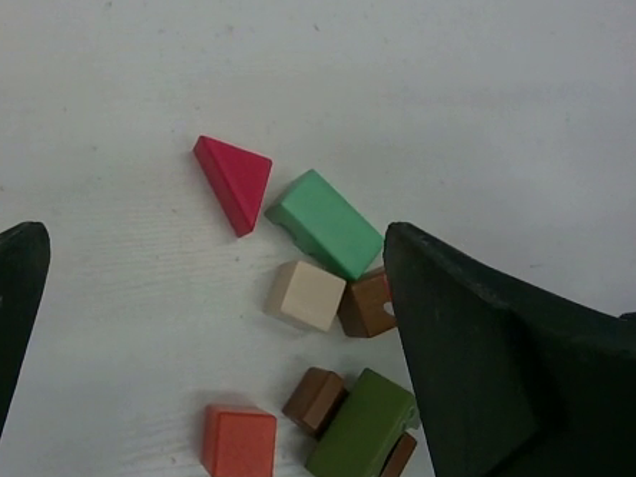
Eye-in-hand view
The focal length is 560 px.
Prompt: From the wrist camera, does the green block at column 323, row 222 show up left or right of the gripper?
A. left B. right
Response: B. right

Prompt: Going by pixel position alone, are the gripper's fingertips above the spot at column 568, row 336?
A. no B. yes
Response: B. yes

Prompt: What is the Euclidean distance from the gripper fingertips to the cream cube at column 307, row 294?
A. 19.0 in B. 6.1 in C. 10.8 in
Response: B. 6.1 in

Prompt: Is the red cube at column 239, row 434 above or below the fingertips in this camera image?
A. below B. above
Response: A. below

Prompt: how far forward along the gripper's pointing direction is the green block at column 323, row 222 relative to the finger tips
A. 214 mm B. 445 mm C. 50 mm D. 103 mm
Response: D. 103 mm

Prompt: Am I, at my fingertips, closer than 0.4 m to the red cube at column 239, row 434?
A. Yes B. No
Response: A. Yes

